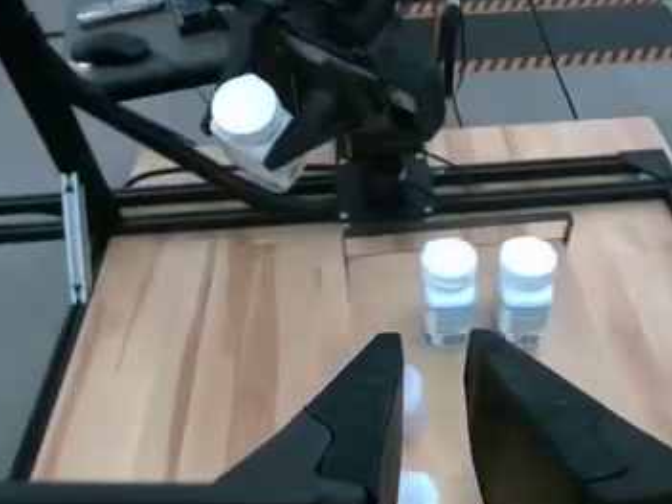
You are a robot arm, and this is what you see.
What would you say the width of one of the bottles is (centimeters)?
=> 4.1 cm
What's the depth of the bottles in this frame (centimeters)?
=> 45.4 cm
